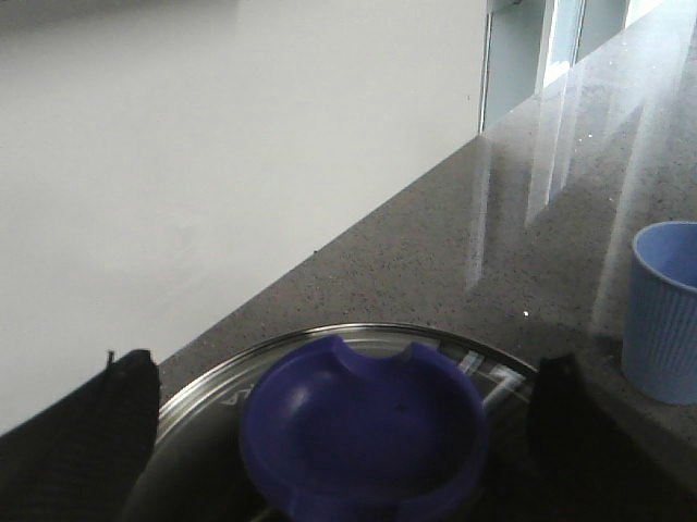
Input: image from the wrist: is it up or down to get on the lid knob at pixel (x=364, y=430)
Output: Down
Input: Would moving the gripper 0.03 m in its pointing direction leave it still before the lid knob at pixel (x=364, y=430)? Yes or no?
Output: No
